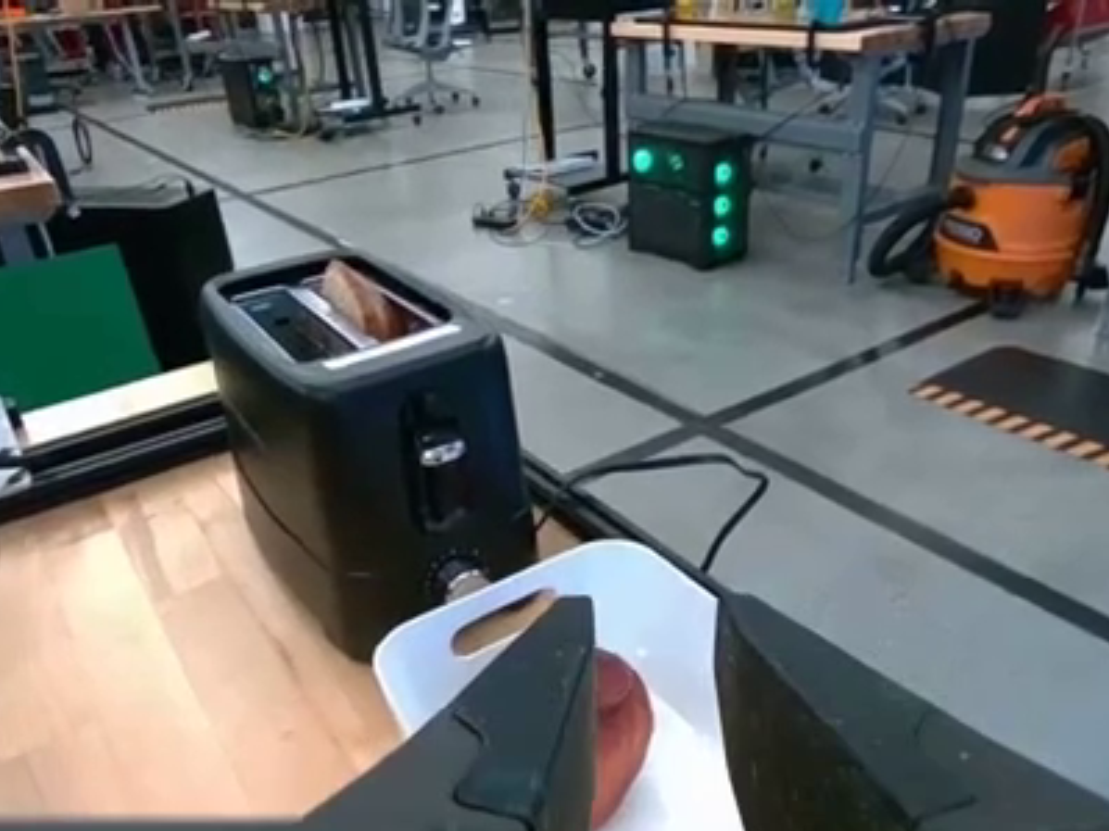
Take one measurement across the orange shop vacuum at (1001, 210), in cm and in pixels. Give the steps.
True size ≈ 60.9 cm
Opposite edges: (957, 167), (1084, 291)
Apparent size = sqrt((1084 - 957)^2 + (291 - 167)^2) = 177 px
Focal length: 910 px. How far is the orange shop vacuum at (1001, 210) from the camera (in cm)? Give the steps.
Depth = focal length * true size / apparent size = 910 * 60.9 / 177 = 313.1 cm
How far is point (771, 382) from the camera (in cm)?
264.9
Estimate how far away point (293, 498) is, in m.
0.488
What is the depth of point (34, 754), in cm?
44.5
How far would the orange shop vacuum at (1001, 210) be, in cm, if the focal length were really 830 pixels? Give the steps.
Depth = focal length * true size / apparent size = 830 * 60.9 / 177 = 285.6 cm
